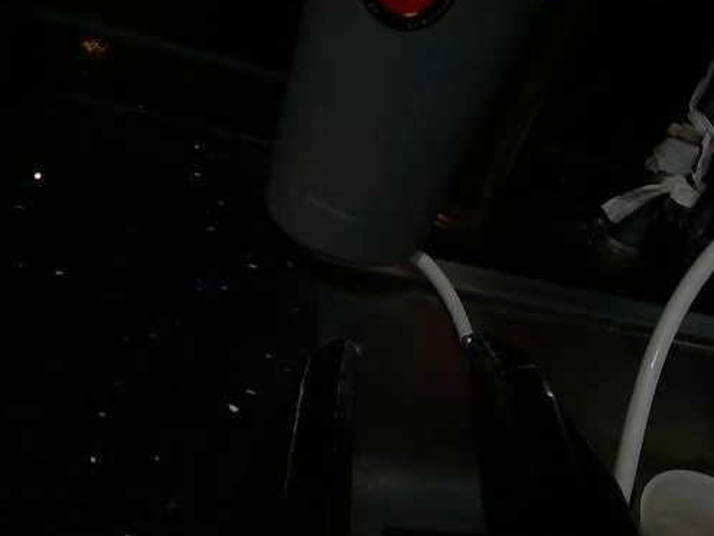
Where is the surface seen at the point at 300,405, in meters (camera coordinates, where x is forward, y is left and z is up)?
(0.083, 0.008, -0.019)

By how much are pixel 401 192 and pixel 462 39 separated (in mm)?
87

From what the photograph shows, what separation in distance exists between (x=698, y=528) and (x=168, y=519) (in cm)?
48.9

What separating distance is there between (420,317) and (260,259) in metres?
0.127

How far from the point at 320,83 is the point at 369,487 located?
0.308 meters

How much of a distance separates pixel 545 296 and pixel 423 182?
0.501 feet

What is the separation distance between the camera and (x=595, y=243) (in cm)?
47.3

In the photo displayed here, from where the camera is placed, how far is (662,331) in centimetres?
31.0

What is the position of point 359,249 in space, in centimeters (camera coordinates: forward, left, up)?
(35.2, -0.2, 1.1)

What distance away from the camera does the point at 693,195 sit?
0.414 meters

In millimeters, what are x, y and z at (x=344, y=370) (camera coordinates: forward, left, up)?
(95, 2, -17)

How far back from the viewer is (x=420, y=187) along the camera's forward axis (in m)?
0.336

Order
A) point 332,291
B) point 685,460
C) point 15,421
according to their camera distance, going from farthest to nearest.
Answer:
point 685,460, point 332,291, point 15,421

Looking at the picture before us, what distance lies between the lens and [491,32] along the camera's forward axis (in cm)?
28.5

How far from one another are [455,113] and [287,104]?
0.094 meters

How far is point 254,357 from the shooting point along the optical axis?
263 millimetres

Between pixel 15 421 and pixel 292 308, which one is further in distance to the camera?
pixel 292 308

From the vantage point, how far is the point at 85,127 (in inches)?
15.04

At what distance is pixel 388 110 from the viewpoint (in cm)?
30.1

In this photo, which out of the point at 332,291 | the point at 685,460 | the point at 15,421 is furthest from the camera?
the point at 685,460

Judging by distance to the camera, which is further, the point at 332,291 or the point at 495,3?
the point at 332,291

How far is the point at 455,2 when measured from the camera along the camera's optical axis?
0.882 feet

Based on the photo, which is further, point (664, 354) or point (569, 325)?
point (569, 325)
